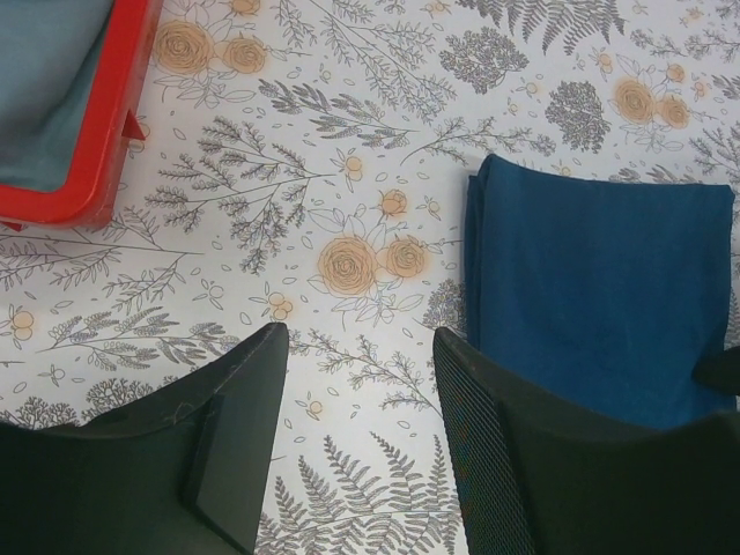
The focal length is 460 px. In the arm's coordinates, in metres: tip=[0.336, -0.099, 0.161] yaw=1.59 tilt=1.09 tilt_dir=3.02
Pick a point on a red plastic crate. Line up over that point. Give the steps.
Red plastic crate: at (83, 201)
Going straight down, the gripper lands at: (301, 352)
Gap right in the image ≈ -0.107 m
Gap up in the image ≈ 0.061 m
Image right, in the arm's axes = (cos(yaw), sin(yaw)) = (cos(1.59), sin(1.59)) = (-0.019, 1.000)
Image up, in the arm's axes = (-sin(yaw), cos(yaw)) = (-1.000, -0.019)
Move = gap right · image right + gap up · image up = -0.107 · (-0.019, 1.000) + 0.061 · (-1.000, -0.019) = (-0.059, -0.108) m
New position = tip + move = (0.336, -0.099) + (-0.059, -0.108) = (0.277, -0.207) m
Length of the move = √((-0.059)² + (-0.108)²) = 0.123 m
Lined up before moving (within 0.02 m)? 0.123 ≥ 0.02, so no
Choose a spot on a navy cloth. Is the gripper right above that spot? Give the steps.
Navy cloth: at (597, 280)
Going straight down, the gripper lands at: (301, 352)
Gap right in the image ≈ 0.211 m
Gap up in the image ≈ 0.053 m
Image right, in the arm's axes = (cos(yaw), sin(yaw)) = (cos(1.59), sin(1.59)) = (-0.019, 1.000)
Image up, in the arm's axes = (-sin(yaw), cos(yaw)) = (-1.000, -0.019)
Move = gap right · image right + gap up · image up = 0.211 · (-0.019, 1.000) + 0.053 · (-1.000, -0.019) = (-0.057, 0.210) m
New position = tip + move = (0.336, -0.099) + (-0.057, 0.210) = (0.279, 0.111) m
Length of the move = √((-0.057)² + 0.210²) = 0.218 m
Lined up (within 0.02 m)? 0.218 ≥ 0.02, so no
